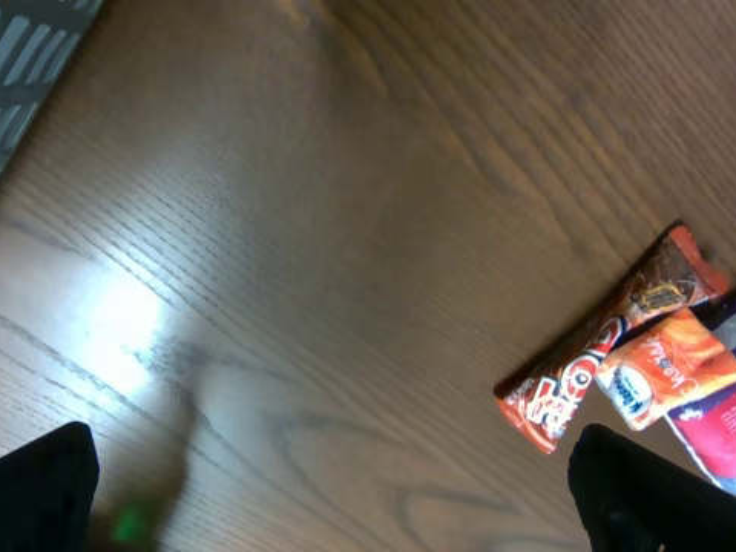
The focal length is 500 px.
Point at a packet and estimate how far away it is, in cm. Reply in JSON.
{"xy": [670, 282], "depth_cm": 32.3}
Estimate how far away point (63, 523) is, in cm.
8.6
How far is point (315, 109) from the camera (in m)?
0.291
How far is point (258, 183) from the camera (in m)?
0.300
